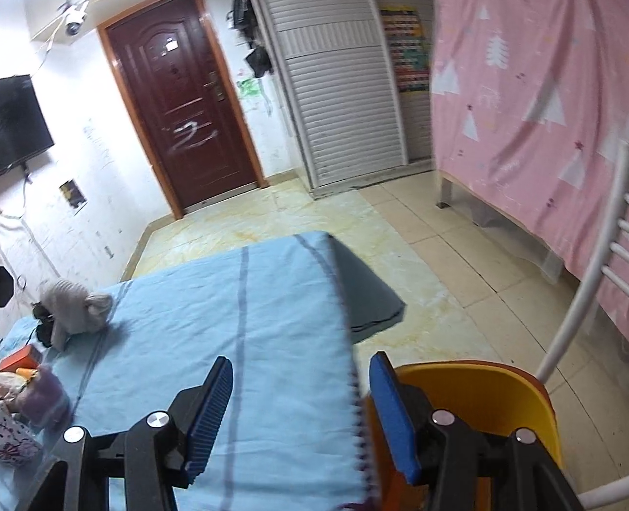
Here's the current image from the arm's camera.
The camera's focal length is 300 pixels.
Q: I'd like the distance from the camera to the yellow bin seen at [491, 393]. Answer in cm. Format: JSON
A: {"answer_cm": 26}
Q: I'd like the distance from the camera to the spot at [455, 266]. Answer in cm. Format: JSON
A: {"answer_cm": 131}
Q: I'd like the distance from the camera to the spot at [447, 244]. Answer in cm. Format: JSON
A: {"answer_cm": 144}
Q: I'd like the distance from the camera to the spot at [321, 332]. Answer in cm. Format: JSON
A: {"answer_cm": 20}
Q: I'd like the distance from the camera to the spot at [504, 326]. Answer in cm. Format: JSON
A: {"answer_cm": 97}
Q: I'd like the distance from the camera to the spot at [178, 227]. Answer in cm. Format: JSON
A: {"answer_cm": 240}
